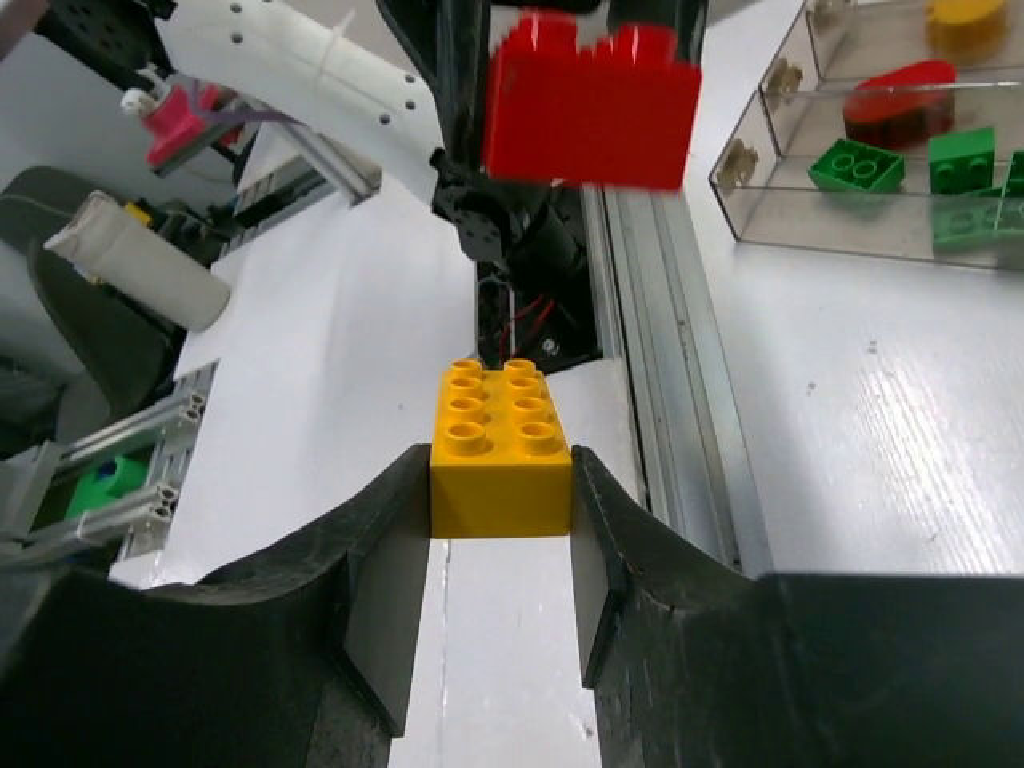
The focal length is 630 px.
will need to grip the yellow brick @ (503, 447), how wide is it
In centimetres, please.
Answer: 3
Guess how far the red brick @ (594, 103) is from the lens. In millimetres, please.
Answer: 94
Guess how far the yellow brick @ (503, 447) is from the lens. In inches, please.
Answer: 6
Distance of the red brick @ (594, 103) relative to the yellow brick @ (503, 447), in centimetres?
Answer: 8
